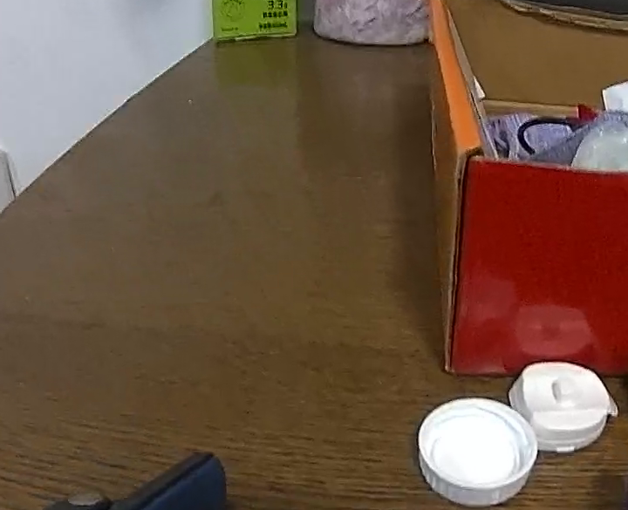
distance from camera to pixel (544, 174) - 6 inches
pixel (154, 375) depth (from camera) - 8 inches
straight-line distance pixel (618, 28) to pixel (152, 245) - 11 inches
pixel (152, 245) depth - 11 inches
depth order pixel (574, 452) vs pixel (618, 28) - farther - Pixel (618, 28)
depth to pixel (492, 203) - 6 inches
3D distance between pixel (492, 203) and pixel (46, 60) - 28 inches
